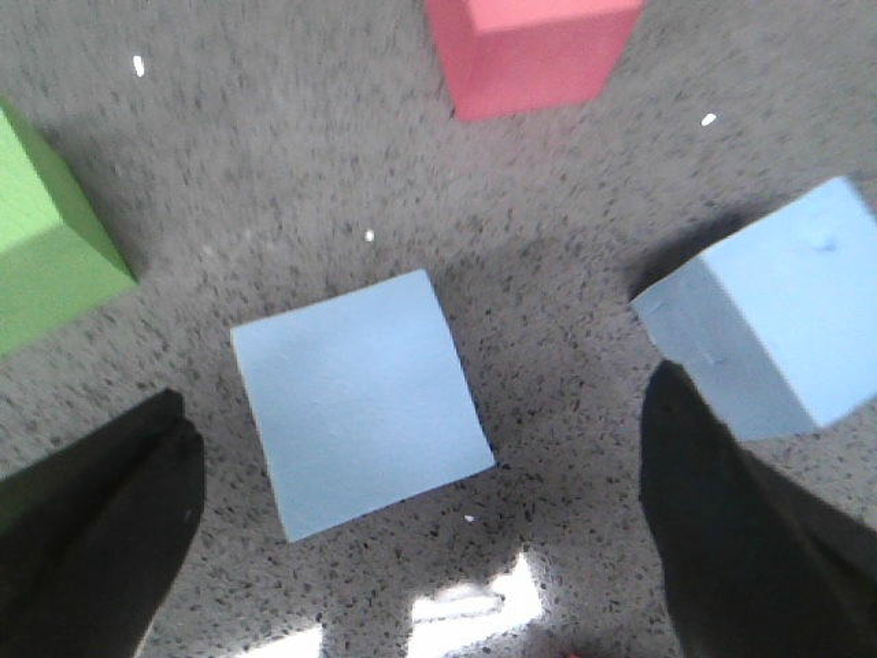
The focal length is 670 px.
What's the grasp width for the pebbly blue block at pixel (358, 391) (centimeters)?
5.7 centimetres
